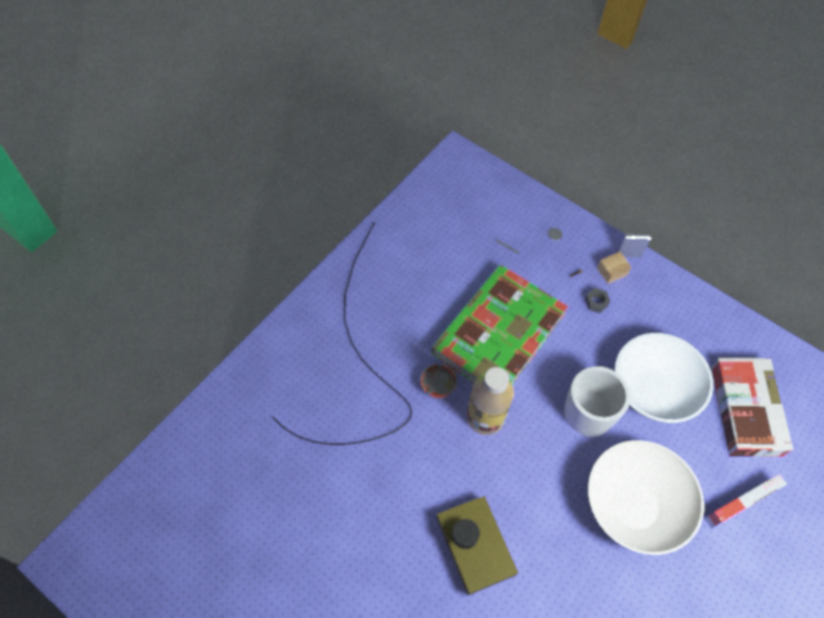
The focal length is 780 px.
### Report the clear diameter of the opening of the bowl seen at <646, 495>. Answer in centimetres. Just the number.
14.2

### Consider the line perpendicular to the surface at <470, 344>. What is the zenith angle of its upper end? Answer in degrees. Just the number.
0

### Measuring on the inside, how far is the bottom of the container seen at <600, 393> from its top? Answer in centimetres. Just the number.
6.9

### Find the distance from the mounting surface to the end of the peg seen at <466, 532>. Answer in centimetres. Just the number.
1.9

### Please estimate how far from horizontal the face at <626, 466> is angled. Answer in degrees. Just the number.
44

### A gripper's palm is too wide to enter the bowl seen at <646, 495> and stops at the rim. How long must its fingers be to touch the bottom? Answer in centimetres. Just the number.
5.0

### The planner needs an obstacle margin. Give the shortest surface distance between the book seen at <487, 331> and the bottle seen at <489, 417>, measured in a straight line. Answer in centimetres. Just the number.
0.6

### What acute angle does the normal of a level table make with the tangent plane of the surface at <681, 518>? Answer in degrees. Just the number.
42

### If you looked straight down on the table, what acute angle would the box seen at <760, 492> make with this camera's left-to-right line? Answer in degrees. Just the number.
28

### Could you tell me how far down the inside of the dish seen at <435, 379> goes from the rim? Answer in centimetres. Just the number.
1.4

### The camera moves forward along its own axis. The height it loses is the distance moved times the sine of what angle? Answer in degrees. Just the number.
61

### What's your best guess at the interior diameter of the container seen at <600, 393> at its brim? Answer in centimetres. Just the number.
6.8

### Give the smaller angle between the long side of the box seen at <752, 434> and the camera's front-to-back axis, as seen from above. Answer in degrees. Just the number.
3

